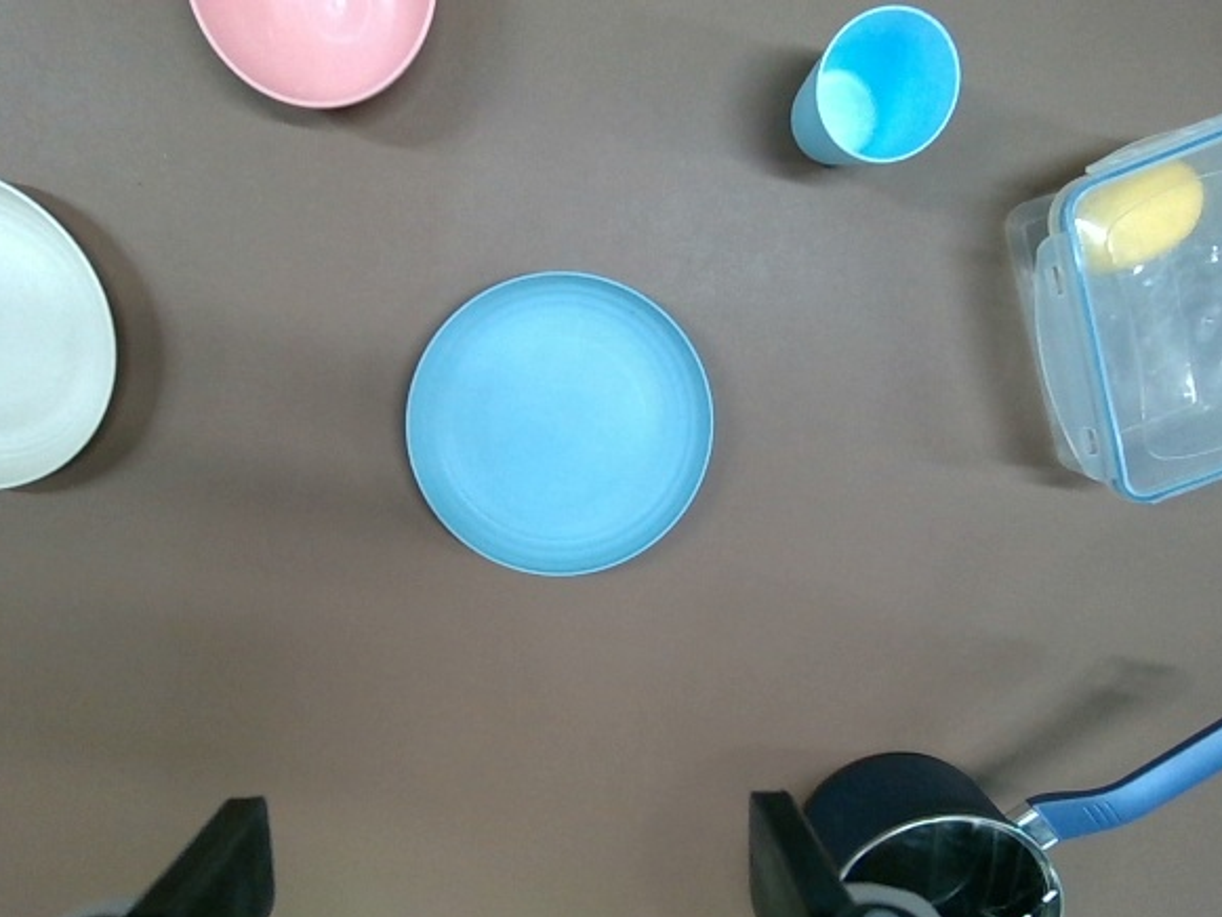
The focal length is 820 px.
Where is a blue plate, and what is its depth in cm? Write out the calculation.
Pixel: (558, 404)
Edge pixels: (406, 424), (711, 424)
Size in pixels = 711 − 406 = 305 px
True size ≈ 20.2 cm
Distance = focal length × true size ÷ size in pixels = 820 × 20.2 ÷ 305 = 54.3 cm
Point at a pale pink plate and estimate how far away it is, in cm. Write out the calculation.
Pixel: (316, 53)
Edge pixels: (217, 53), (415, 53)
Size in pixels = 415 − 217 = 198 px
True size ≈ 10.7 cm
Distance = focal length × true size ÷ size in pixels = 820 × 10.7 ÷ 198 = 44.3 cm
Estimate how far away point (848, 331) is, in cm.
54.4
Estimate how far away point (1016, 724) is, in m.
0.619
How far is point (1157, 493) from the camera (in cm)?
50.4
